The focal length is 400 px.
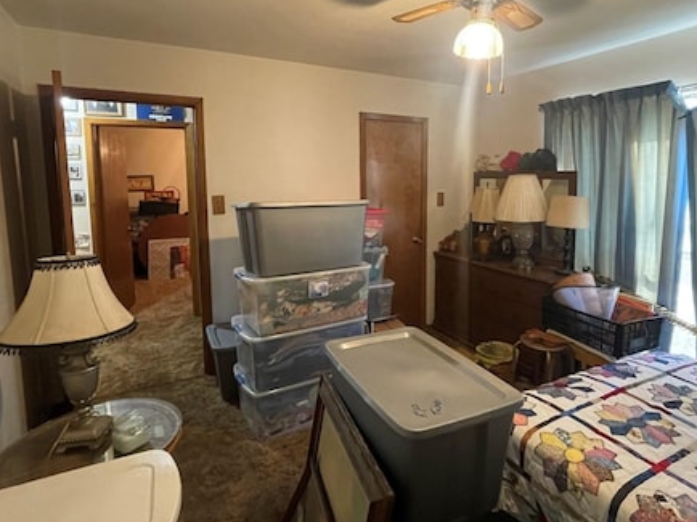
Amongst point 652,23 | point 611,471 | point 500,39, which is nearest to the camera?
point 611,471

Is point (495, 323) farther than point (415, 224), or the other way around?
point (415, 224)

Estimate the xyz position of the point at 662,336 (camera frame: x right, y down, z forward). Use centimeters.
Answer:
(196, 46, 236)

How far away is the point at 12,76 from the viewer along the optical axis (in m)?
2.19

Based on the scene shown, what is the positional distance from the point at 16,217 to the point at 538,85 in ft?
11.7

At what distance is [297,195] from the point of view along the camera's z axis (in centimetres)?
312

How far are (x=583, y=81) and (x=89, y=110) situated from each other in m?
4.49

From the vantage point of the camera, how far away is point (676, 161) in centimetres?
216

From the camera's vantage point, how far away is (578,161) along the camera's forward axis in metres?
2.74

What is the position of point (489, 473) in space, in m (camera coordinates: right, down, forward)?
(0.37, 0.53, 1.05)

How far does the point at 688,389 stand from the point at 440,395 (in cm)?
97

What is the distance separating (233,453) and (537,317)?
6.59ft

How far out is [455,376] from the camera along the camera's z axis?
3.97ft

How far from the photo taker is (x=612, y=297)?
2.13m

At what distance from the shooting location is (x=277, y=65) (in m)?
2.86

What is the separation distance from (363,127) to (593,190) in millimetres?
1838

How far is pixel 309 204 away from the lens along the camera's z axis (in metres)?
2.25

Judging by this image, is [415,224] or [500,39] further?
[415,224]

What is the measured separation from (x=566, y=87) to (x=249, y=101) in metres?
2.40

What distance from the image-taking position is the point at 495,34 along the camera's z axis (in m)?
1.42

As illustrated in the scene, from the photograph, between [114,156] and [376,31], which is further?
[114,156]

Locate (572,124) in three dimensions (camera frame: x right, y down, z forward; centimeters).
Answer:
(169, -103, 273)

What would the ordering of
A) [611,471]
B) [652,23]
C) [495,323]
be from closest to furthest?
[611,471] → [652,23] → [495,323]
